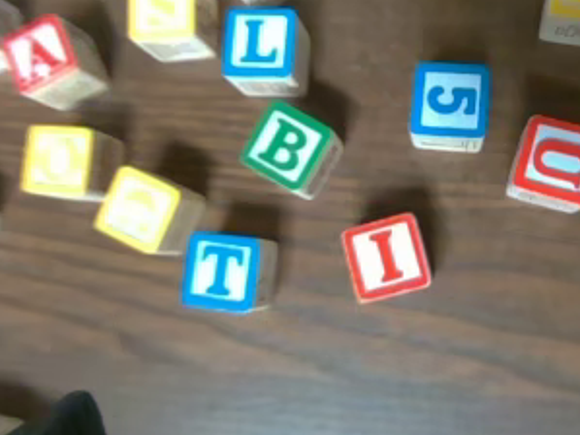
### Tell me the width of the red-faced wooden cube at <57, 65> in the real world.
Around 3.7cm across.

### what is distance of the red-faced wooden cube at <57, 65> to the camera
27.9cm or so.

